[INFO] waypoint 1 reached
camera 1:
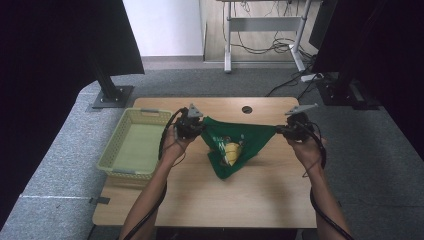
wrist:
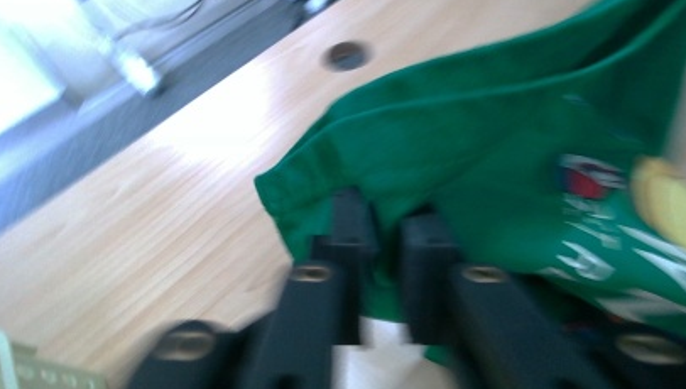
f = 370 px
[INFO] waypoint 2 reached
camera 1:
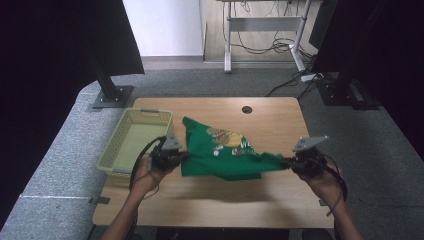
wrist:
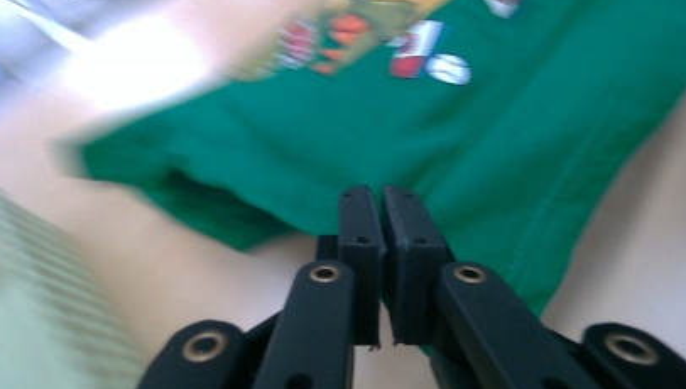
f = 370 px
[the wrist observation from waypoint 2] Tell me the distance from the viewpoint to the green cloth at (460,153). About 23.0 cm.
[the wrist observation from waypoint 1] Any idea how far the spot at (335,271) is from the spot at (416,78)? About 7.6 cm.
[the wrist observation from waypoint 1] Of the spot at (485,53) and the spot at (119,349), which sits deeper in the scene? The spot at (119,349).
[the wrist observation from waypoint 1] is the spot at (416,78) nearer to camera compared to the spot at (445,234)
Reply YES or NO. NO.
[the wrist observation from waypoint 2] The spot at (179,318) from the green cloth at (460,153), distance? About 22.3 cm.
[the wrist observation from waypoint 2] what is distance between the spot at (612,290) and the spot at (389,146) About 16.6 cm.
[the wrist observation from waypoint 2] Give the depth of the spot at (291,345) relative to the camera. About 5.4 cm.
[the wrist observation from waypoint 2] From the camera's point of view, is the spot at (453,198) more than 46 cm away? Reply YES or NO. NO.
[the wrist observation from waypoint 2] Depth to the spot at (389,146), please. About 24.0 cm.
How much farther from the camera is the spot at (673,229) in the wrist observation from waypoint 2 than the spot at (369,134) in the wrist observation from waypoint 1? 13.7 cm.
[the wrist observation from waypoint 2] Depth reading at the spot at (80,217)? About 30.9 cm.
